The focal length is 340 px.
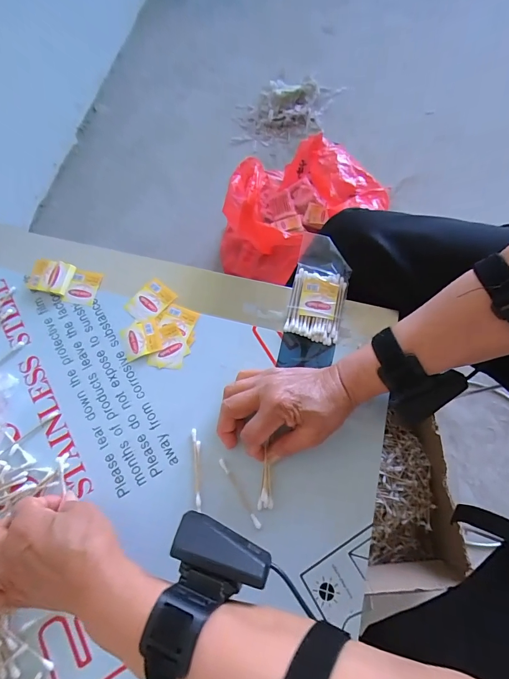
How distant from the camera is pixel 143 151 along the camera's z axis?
3.670ft

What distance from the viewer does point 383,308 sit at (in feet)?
1.304

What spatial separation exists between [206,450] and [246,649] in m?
0.177

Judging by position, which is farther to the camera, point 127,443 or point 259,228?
point 259,228

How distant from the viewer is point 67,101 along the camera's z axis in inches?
47.17

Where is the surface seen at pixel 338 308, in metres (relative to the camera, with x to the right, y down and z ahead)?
(0.096, -0.035, 0.390)

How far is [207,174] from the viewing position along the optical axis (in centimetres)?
108.4

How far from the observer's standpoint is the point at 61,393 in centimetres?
37.7

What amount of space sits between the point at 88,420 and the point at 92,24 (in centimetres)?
138.4

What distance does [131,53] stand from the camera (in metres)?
1.206

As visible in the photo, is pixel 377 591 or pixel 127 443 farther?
pixel 377 591

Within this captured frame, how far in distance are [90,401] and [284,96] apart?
43.99 inches

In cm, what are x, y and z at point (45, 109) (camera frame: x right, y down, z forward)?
(-71.0, -78.1, 116.1)

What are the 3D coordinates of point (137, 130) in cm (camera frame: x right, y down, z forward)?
(-38.2, -68.3, 112.0)

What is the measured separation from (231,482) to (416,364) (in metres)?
0.209

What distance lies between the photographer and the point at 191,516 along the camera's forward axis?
0.259m

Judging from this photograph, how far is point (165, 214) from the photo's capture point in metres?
1.102

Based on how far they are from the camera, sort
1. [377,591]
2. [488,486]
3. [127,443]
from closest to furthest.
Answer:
1. [127,443]
2. [377,591]
3. [488,486]

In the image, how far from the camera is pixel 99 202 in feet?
3.541

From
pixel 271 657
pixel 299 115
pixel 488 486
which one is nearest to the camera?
pixel 271 657

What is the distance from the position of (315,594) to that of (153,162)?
120.3cm

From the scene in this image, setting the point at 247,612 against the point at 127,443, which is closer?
the point at 247,612

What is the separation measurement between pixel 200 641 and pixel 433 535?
639 millimetres
